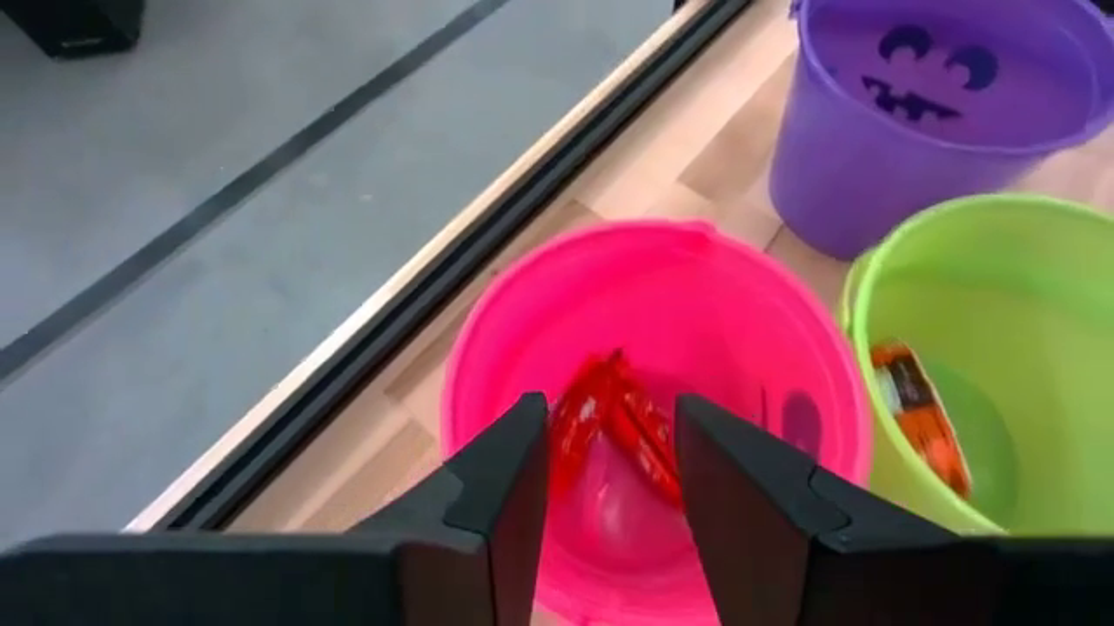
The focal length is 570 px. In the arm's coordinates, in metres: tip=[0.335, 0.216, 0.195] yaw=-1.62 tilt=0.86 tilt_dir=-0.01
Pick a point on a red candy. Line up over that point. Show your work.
Red candy: at (613, 423)
Spot straight below the gripper: (600, 548)
Error right in the image ≈ 0.009 m
Error up in the image ≈ 0.058 m
Image right, in the arm's axes = (cos(yaw), sin(yaw)) = (cos(-1.62), sin(-1.62)) = (-0.049, -0.999)
Image up, in the arm's axes = (-sin(yaw), cos(yaw)) = (0.999, -0.049)
Move = error right · image right + error up · image up = 0.009 · (-0.049, -0.999) + 0.058 · (0.999, -0.049) = (0.058, -0.012) m
New position = tip + move = (0.335, 0.216) + (0.058, -0.012) = (0.393, 0.204) m
Length of the move = √(0.058² + (-0.012)²) = 0.059 m
Lined up already (within 0.02 m)? 0.059 ≥ 0.02, so no
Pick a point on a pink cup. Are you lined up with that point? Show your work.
Pink cup: at (653, 376)
Spot straight below the gripper: (600, 548)
Error right in the image ≈ 0.031 m
Error up in the image ≈ 0.082 m
Image right, in the arm's axes = (cos(yaw), sin(yaw)) = (cos(-1.62), sin(-1.62)) = (-0.049, -0.999)
Image up, in the arm's axes = (-sin(yaw), cos(yaw)) = (0.999, -0.049)
Move = error right · image right + error up · image up = 0.031 · (-0.049, -0.999) + 0.082 · (0.999, -0.049) = (0.080, -0.035) m
New position = tip + move = (0.335, 0.216) + (0.080, -0.035) = (0.415, 0.181) m
Length of the move = √(0.080² + (-0.035)²) = 0.087 m
Lined up (within 0.02 m)? 0.087 ≥ 0.02, so no
